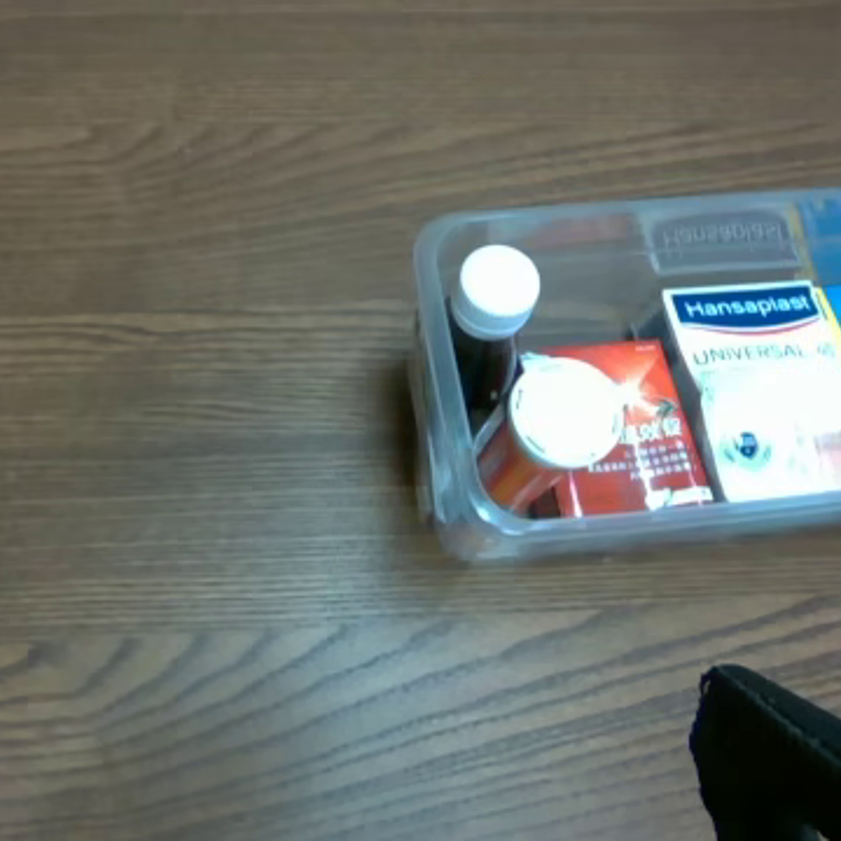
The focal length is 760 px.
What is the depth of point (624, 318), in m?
0.401
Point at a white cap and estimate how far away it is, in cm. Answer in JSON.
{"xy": [496, 293], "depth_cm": 27.1}
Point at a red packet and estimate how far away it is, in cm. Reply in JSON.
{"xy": [645, 477], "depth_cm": 33.2}
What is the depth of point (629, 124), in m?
0.454
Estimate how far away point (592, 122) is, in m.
0.453
